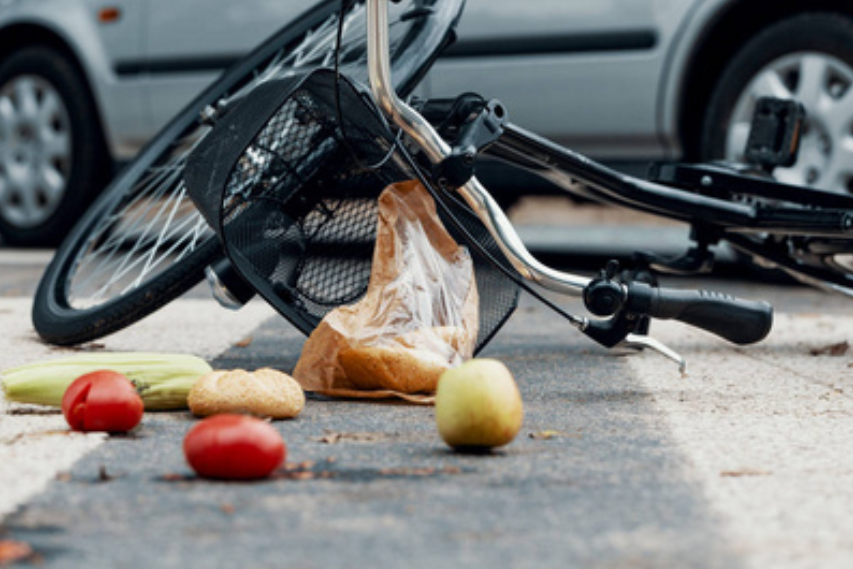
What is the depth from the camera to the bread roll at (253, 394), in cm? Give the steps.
Opposite edges: (188, 392), (305, 397)
Actual size parallel to the image plane ~ 20.5 cm
Size in the image = sqrt((305 - 188)**2 + (397 - 392)**2) = 117 px
Focal length ~ 1520 px
Distance from the camera = focal length * actual size / size in the image = 1520 * 20.5 / 117 = 266.3 cm
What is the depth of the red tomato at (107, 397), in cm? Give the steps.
Opposite edges: (61, 404), (143, 403)
Actual size parallel to the image plane ~ 13.5 cm
Size in the image = sqrt((143 - 61)**2 + (404 - 403)**2) = 82 px
Distance from the camera = focal length * actual size / size in the image = 1520 * 13.5 / 82 = 250.2 cm
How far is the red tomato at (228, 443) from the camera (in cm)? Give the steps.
Opposite edges: (182, 448), (286, 448)
Actual size parallel to the image plane ~ 14.7 cm
Size in the image = 286 - 182 = 104 px
Distance from the camera = focal length * actual size / size in the image = 1520 * 14.7 / 104 = 214.8 cm
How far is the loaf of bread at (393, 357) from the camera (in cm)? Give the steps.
Opposite edges: (338, 363), (462, 358)
Actual size parallel to the image plane ~ 23.5 cm
Size in the image = sqrt((462 - 338)**2 + (363 - 358)**2) = 124 px
Distance from the camera = focal length * actual size / size in the image = 1520 * 23.5 / 124 = 288.1 cm
